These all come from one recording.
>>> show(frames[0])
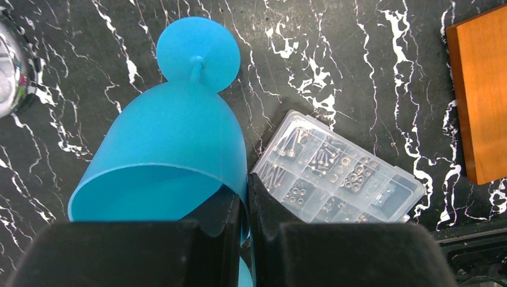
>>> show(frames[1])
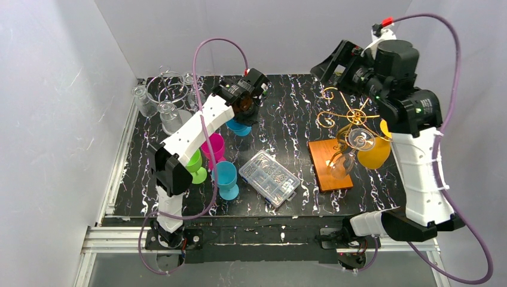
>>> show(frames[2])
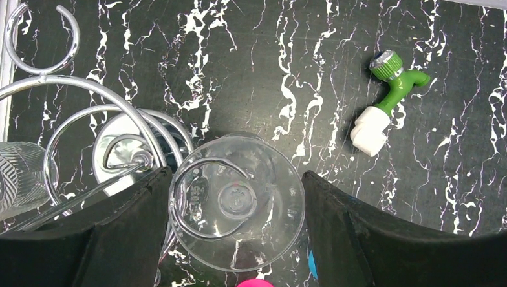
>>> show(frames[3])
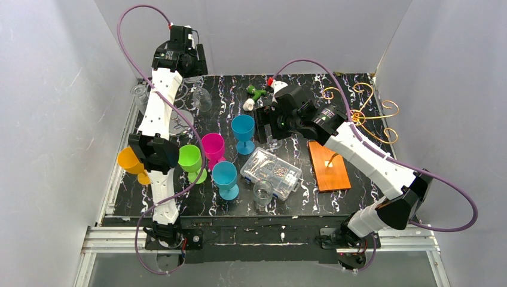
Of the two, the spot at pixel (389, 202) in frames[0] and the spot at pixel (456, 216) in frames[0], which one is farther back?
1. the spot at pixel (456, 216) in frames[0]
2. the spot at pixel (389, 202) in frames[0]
1. the spot at pixel (456, 216) in frames[0]
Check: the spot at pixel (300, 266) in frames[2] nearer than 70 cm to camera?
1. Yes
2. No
1. Yes
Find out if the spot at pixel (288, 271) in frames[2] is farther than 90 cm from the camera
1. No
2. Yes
1. No
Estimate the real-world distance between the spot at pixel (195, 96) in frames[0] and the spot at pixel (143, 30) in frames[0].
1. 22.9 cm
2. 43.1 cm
1. 22.9 cm
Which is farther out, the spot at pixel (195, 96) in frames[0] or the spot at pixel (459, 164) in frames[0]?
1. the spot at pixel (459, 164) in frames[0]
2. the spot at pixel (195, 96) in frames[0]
1. the spot at pixel (459, 164) in frames[0]
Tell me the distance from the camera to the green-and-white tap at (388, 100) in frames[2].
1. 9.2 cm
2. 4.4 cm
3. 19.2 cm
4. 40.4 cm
4. 40.4 cm
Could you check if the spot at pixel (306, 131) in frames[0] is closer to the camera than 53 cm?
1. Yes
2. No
1. Yes
